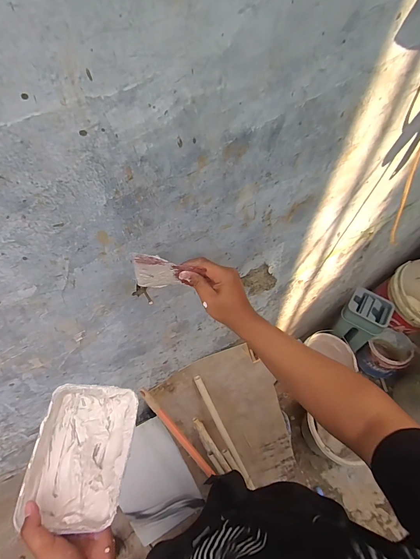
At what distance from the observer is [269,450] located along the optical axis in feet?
4.029

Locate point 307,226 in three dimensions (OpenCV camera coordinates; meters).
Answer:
(0.240, -0.129, 0.762)

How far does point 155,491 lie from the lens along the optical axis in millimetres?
1134

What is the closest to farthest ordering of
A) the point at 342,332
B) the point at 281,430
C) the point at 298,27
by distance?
the point at 298,27
the point at 281,430
the point at 342,332

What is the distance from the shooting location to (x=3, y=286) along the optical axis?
0.380 meters

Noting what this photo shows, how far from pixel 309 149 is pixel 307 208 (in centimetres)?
17.2

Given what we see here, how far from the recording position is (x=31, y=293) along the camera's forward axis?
0.411m

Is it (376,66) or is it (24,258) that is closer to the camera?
(24,258)

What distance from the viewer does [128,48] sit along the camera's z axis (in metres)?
0.278

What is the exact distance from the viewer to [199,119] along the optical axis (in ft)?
1.217

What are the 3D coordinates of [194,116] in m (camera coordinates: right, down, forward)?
(-0.018, -0.188, 0.364)

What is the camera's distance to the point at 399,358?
1.583 metres

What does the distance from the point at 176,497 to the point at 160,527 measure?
0.132 m

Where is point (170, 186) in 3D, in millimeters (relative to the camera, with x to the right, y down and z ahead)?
(-54, -124, 419)

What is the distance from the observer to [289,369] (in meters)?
0.439

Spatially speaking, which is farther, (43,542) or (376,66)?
(376,66)

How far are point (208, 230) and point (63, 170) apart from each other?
0.869 ft

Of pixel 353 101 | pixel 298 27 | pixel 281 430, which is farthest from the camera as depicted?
pixel 281 430

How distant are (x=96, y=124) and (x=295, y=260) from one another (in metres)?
0.668

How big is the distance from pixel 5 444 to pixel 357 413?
72.2 cm

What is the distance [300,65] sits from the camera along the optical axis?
0.404 meters

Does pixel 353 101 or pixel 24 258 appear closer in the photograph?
pixel 24 258

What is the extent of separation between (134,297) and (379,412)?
414mm
